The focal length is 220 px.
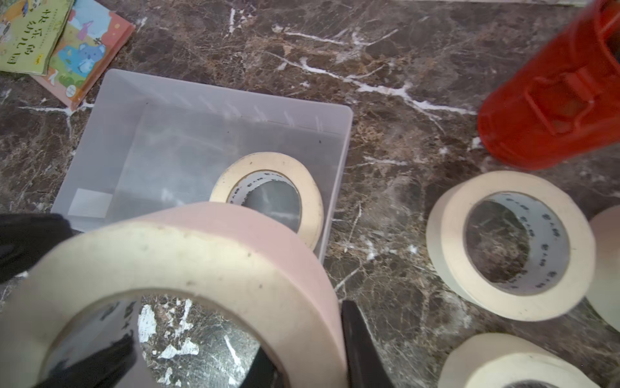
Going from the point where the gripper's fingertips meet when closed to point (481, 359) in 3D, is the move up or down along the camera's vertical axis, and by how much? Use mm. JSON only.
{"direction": "down", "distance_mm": 78}

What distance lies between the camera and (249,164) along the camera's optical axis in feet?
0.741

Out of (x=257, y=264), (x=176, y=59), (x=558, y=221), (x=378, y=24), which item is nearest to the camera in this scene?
(x=257, y=264)

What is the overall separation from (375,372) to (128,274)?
7.6cm

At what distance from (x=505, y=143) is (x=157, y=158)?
0.403m

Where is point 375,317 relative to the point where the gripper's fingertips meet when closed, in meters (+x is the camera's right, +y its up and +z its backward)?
(0.069, -0.067, -0.127)

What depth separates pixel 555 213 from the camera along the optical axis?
7.27 inches

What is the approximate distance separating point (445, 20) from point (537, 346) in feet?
1.103

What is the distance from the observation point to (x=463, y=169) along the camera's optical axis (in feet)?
0.771

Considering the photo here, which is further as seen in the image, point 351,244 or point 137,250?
point 351,244

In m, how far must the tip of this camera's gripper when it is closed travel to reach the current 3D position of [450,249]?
0.158

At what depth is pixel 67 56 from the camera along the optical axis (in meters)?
0.336

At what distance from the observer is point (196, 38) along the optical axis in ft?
1.048

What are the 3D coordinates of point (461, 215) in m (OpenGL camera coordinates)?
(0.138, -0.018, -0.195)

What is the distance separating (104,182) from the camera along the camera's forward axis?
10.53 inches

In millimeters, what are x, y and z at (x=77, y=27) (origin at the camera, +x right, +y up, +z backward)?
(-365, 247, -344)

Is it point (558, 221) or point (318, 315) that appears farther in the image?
point (558, 221)

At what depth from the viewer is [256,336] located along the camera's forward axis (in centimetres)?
6.4

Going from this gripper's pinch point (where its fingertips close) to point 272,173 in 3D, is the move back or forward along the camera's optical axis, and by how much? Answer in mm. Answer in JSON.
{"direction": "forward", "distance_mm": 134}

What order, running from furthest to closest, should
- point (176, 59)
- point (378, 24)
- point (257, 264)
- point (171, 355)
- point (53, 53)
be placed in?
point (53, 53), point (176, 59), point (378, 24), point (171, 355), point (257, 264)

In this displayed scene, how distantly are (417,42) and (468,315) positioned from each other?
29.1cm

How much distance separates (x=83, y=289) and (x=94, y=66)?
16.48 inches

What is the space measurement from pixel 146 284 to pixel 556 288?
10.95 inches

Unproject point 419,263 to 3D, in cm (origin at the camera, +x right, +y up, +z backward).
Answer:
(11.6, -6.7, -22.5)

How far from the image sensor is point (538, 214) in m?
0.197

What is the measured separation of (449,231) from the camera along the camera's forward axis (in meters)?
0.194

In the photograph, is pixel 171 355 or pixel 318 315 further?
pixel 171 355
